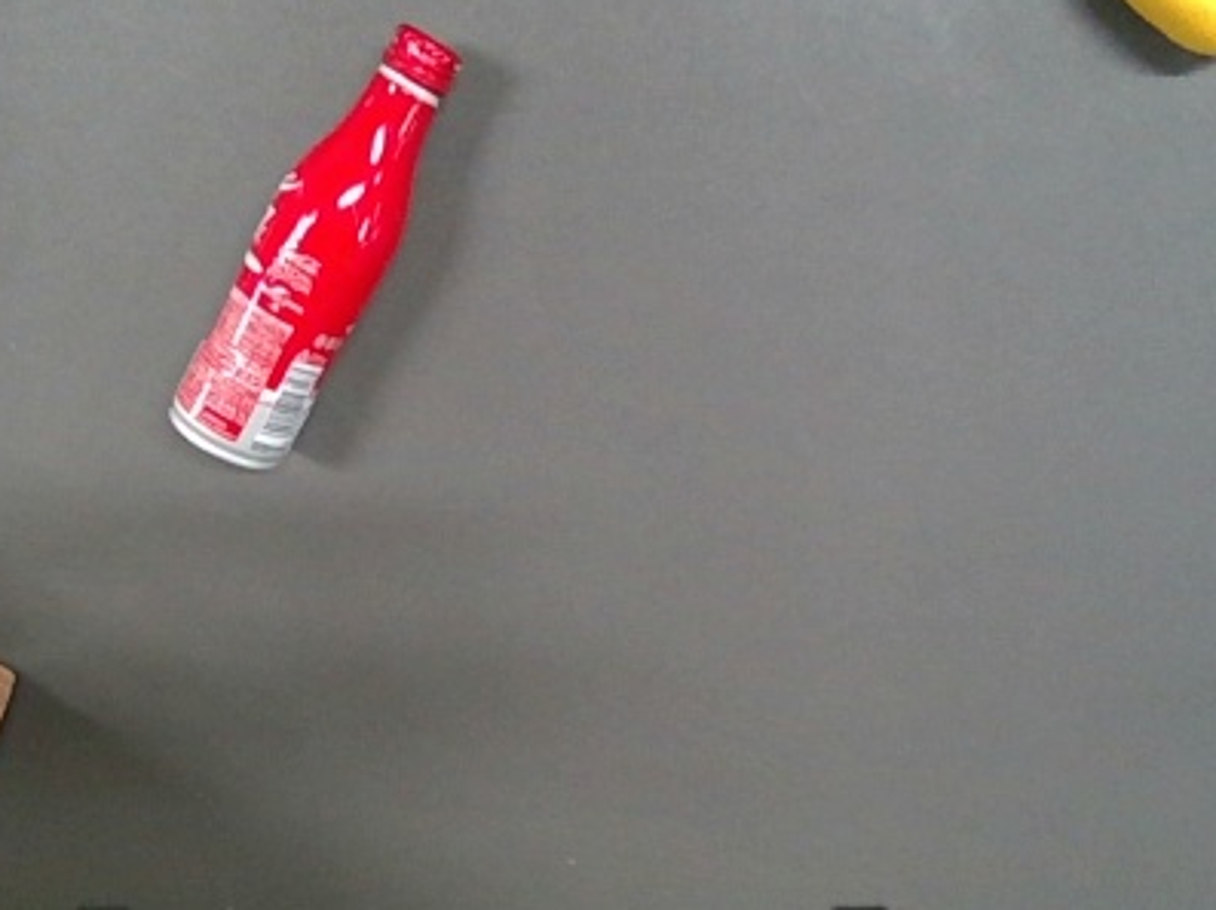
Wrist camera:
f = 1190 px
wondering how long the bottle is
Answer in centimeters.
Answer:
roughly 18.5 centimetres
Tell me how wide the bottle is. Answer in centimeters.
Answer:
roughly 5.1 centimetres
